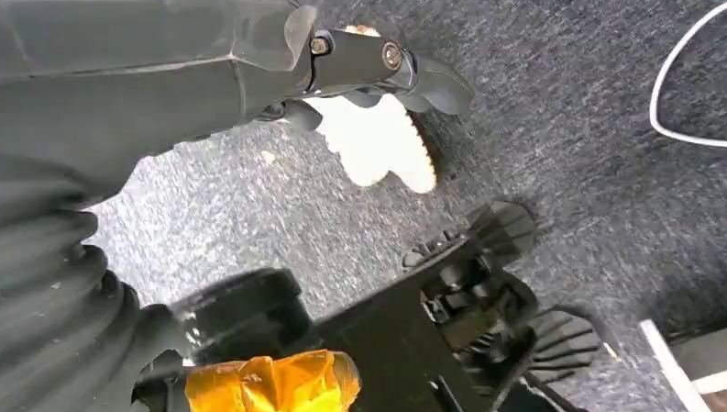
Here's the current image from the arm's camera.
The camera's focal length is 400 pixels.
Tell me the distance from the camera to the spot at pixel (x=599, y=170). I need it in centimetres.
55.6 cm
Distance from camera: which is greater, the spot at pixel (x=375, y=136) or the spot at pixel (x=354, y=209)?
the spot at pixel (x=354, y=209)
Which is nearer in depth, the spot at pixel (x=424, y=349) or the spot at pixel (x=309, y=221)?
the spot at pixel (x=424, y=349)
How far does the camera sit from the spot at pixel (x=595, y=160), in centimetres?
55.6 cm
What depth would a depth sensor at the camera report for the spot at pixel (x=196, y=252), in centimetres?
101.3 cm
